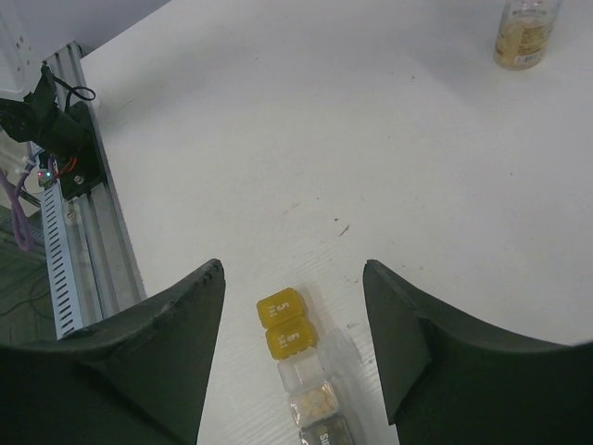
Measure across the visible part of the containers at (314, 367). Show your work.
True span ≈ 7.5 cm
Endpoints: (281, 379), (358, 353)
Span in pixels = sqrt((358 - 281)^2 + (379 - 353)^2) = 81 px
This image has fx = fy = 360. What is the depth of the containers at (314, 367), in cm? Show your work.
Depth = focal length * true span / span in pixels = 360 * 7.5 / 81 = 33.3 cm
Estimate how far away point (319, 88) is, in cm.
47.9
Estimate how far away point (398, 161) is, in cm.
39.7
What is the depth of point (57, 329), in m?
0.436
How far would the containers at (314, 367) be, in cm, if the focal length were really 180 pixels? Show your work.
Depth = focal length * true span / span in pixels = 180 * 7.5 / 81 = 16.7 cm
